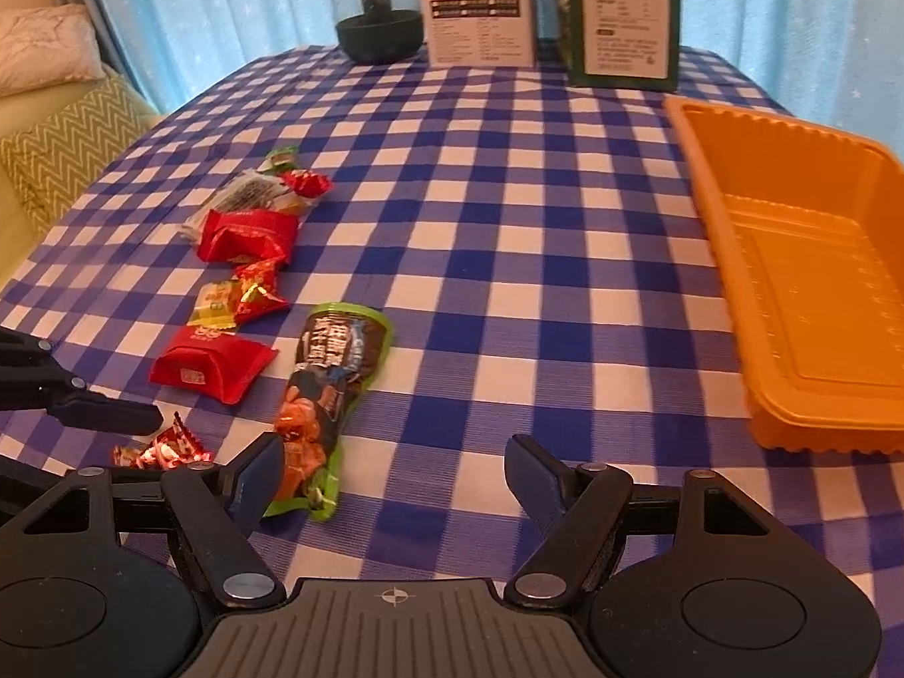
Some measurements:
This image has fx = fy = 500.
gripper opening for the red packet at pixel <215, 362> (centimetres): 3.5
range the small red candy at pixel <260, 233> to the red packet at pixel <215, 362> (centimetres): 10.8
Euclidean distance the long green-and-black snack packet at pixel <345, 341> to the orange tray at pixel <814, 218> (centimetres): 36.0
